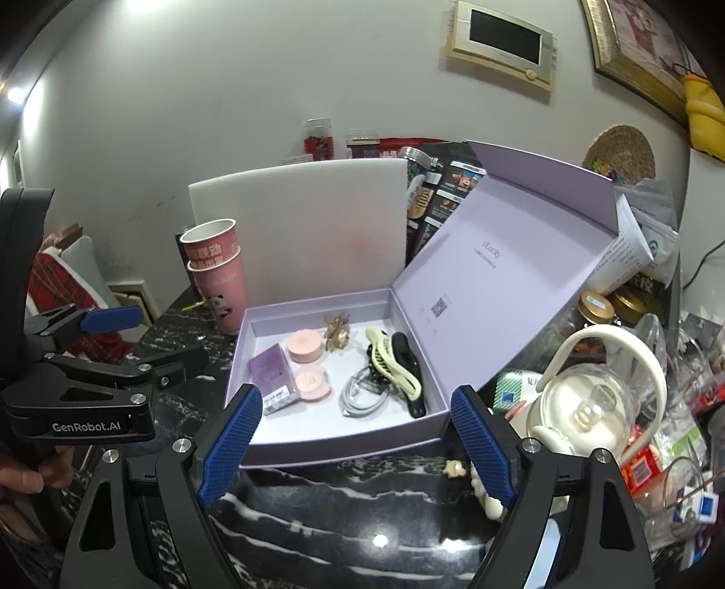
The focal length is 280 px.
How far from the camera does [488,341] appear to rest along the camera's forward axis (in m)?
0.237

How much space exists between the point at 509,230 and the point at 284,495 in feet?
1.192

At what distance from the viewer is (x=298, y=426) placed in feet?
0.970

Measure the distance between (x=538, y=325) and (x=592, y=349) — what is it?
197 millimetres

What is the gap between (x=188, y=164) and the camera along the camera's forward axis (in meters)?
0.561

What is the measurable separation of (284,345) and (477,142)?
1.267 feet

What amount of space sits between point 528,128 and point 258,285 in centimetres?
61.6

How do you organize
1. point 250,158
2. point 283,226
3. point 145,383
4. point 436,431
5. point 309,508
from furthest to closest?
point 250,158, point 283,226, point 436,431, point 309,508, point 145,383

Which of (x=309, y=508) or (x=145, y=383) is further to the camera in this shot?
(x=309, y=508)

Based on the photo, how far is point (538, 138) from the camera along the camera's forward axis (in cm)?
41.2

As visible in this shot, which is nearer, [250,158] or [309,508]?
[309,508]

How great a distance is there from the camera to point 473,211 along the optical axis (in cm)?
32.2

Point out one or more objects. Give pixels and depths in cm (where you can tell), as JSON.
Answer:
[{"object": "coiled grey cable", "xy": [363, 394]}, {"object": "white foam board", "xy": [299, 231], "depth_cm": 37.8}, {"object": "open lilac box", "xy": [335, 446], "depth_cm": 23.9}, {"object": "cream kettle-shaped ornament", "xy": [589, 408]}, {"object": "small purple carton", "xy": [272, 376], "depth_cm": 32.8}]

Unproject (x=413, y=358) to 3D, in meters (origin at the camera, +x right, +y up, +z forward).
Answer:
(0.067, -0.058, 0.325)

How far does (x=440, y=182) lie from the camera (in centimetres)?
40.3

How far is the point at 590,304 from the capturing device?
266mm

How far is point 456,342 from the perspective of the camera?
26.9 cm

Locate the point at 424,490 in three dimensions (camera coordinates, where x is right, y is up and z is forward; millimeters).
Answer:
(66, -178, 228)
